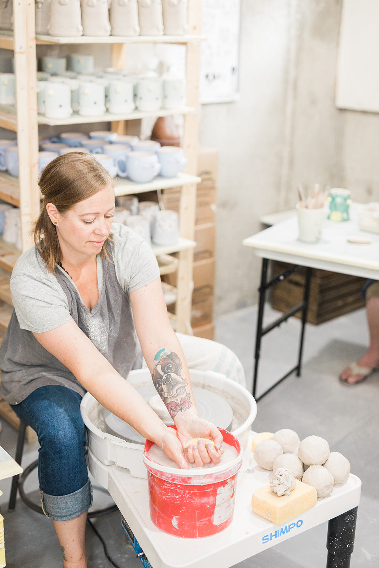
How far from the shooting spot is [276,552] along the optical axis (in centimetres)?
187

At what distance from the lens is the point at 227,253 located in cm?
374

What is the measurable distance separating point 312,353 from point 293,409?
0.64 metres

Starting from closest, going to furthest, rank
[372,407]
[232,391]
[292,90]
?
[232,391], [372,407], [292,90]

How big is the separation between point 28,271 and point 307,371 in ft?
6.27

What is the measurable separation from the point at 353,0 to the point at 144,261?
2.91m

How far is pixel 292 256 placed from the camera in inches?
96.8

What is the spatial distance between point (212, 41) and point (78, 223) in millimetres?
2087

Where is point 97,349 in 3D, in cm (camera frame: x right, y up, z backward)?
(-24, -17, -158)

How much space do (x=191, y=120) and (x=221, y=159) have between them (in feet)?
2.90

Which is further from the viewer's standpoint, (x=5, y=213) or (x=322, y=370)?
(x=322, y=370)

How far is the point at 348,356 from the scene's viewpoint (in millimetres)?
3271

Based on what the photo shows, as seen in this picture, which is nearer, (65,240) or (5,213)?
(65,240)

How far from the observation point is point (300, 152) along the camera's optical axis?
3.92 metres

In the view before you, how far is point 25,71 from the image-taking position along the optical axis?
6.73 feet

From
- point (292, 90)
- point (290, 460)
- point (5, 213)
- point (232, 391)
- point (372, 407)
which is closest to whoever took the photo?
point (290, 460)

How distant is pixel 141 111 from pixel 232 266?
1536mm

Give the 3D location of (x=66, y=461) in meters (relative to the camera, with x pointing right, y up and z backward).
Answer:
(-0.31, -0.45, -1.51)

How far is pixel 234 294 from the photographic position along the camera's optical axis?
12.7 ft

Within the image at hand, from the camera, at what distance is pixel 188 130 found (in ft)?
8.72

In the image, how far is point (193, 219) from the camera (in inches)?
110

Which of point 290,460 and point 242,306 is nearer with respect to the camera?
point 290,460

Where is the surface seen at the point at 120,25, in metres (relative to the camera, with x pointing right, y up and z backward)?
(-0.26, 0.98, -2.27)
